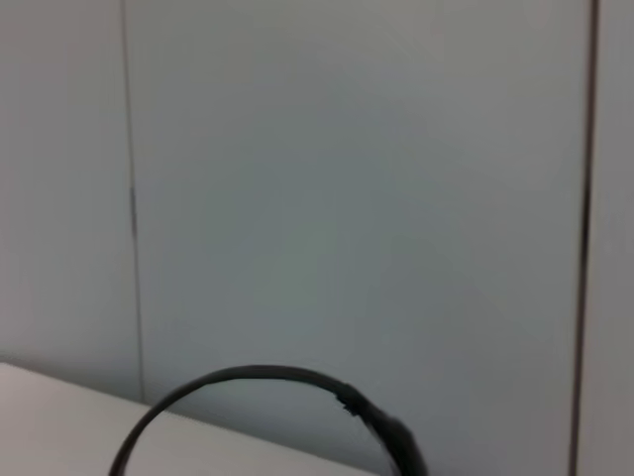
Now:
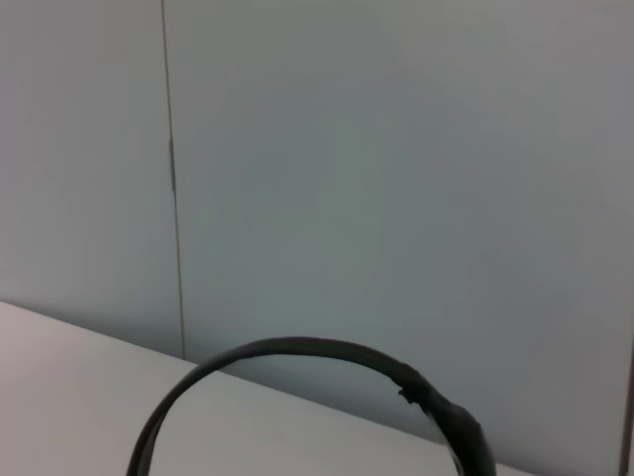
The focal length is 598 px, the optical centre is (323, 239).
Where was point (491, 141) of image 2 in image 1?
[439, 189]
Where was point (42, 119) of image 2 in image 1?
[4, 166]
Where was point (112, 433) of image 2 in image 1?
out of view
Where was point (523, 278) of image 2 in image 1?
[471, 317]
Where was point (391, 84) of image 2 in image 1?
[346, 137]
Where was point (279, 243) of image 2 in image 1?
[240, 287]
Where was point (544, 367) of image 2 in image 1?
[493, 404]
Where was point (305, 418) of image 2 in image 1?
[264, 461]
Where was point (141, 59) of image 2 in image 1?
[106, 109]
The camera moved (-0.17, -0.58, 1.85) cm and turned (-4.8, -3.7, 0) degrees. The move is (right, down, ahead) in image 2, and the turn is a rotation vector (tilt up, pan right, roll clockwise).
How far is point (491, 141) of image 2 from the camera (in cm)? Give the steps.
Same point in image 1: (439, 189)
Lens distortion: small
With the camera's turn undone = (439, 189) rotated by (4.8, 3.7, 0) degrees = (481, 137)
Shift in x = 481 - 491 = -10 px
Pixels from centre = 481 - 323 = 158 px
Depth = (focal length * move right - pixels from centre * move ahead) / shift = (598 * (-0.17) - 158 * 1.85) / (-10) = (-101.66 - 292.3) / (-10) = -393.96 / (-10) = 39.4 cm
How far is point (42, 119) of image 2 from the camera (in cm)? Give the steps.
Same point in image 1: (4, 166)
Lens distortion: small
With the camera's turn undone = (4, 166) rotated by (4.8, 3.7, 0) degrees = (48, 118)
Shift in x = 48 - 42 = 6 px, too small to triangulate
Depth by eye ~ 63.0 cm
